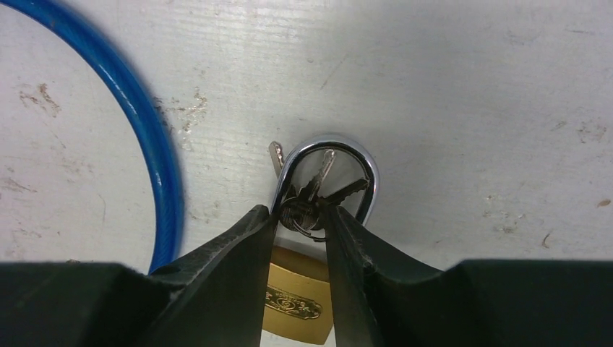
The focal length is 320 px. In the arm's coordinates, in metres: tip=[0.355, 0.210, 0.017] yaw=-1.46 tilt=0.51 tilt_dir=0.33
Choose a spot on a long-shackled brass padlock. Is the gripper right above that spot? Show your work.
Long-shackled brass padlock: at (298, 300)
Going straight down, the gripper lands at: (299, 207)
Error right in the picture ≈ 0.001 m
Error up in the picture ≈ -0.050 m
Picture right, in the arm's axes = (cos(yaw), sin(yaw)) = (cos(-1.46), sin(-1.46)) = (0.111, -0.994)
Picture up, in the arm's axes = (-sin(yaw), cos(yaw)) = (0.994, 0.111)
Move = error right * picture right + error up * picture up = 0.001 * (0.111, -0.994) + (-0.050) * (0.994, 0.111) = (-0.050, -0.007) m
Target = tip + move = (0.355, 0.210) + (-0.050, -0.007) = (0.305, 0.203) m
Distance to move = sqrt((-0.050)^2 + (-0.007)^2) = 0.050 m
Lined up (within 0.02 m)? 0.050 >= 0.02, so no
